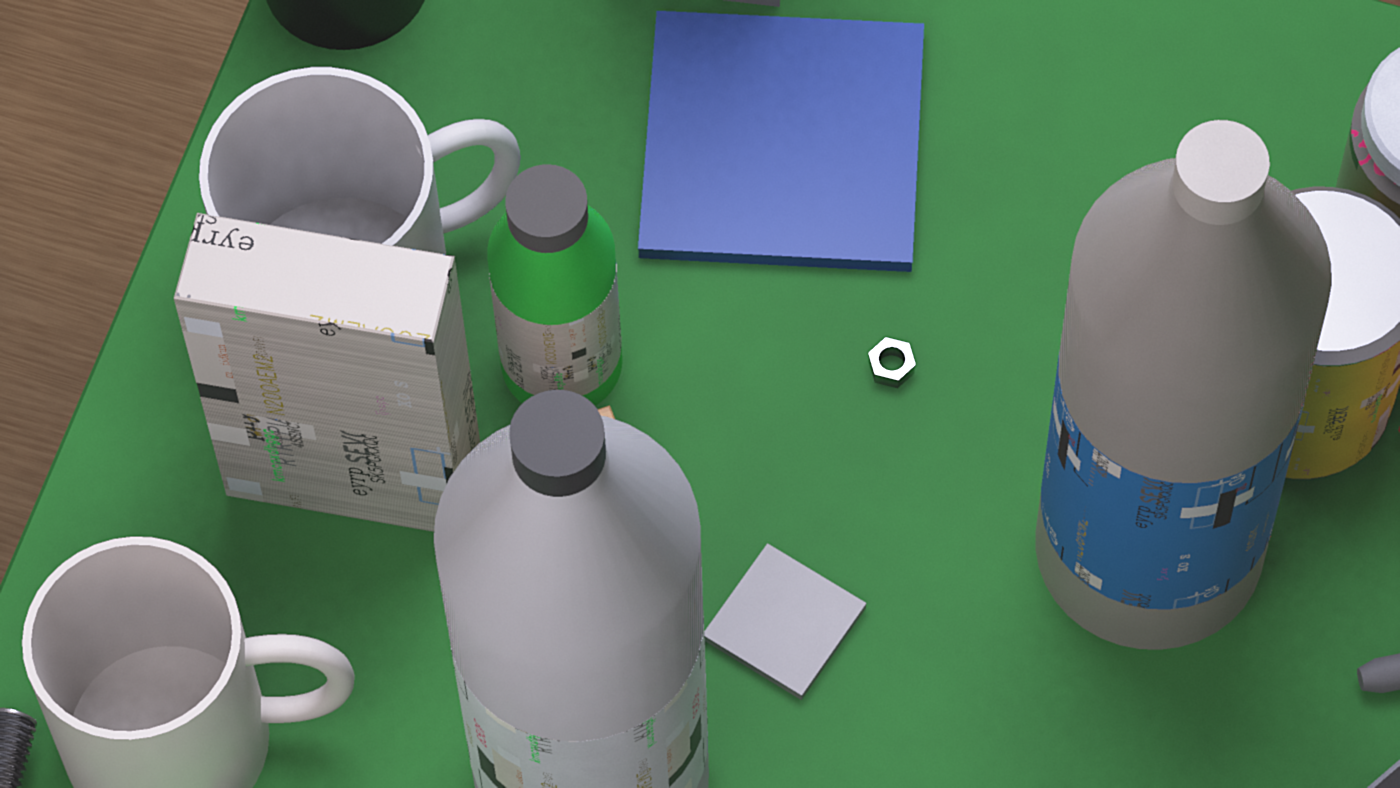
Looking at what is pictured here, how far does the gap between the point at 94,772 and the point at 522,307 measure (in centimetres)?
23.3

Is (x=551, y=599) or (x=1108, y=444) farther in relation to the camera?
(x=1108, y=444)

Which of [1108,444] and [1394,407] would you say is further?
[1394,407]

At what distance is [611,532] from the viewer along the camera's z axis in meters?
1.448

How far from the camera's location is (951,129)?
181.7 cm

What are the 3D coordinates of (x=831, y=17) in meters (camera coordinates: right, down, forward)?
(0.054, -0.153, 1.840)

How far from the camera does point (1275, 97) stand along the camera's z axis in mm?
1821

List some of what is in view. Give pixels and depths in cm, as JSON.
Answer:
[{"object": "tile", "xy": [782, 141], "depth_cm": 180.6}, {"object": "box", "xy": [328, 368], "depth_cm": 162.5}]

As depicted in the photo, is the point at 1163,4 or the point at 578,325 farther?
the point at 1163,4

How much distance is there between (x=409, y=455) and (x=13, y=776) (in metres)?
0.189

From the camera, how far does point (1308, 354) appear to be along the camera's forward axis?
5.019 feet

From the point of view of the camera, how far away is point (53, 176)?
2.600 m

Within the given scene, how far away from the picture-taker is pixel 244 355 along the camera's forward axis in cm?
162.9

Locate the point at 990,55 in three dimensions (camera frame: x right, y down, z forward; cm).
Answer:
(11.8, -13.7, 183.1)

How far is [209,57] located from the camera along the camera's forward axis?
103.62 inches

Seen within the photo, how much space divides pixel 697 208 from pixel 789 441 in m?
0.105

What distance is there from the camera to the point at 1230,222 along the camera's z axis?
4.805 ft

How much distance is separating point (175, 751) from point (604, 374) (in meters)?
0.240
